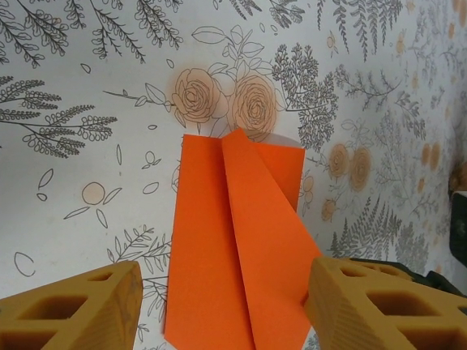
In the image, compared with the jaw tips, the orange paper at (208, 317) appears lower.
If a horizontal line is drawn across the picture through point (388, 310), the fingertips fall above it.
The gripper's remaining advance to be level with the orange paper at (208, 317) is 5 centimetres.
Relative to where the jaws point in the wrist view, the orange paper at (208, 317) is 9 centimetres down.
